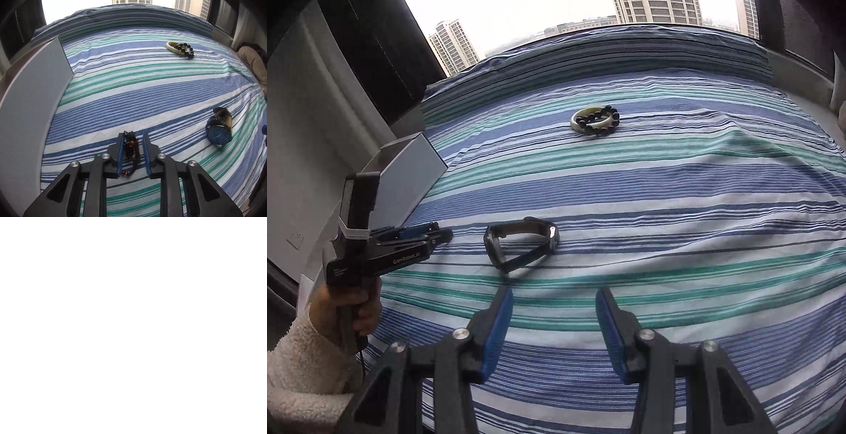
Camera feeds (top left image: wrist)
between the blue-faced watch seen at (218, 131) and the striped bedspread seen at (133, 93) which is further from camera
The striped bedspread.
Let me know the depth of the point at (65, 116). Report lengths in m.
0.143 m.
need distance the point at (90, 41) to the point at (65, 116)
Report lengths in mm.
310 mm.
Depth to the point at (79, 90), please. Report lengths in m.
0.171 m.
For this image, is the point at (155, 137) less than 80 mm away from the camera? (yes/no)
No.
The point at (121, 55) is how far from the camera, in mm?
227 mm.
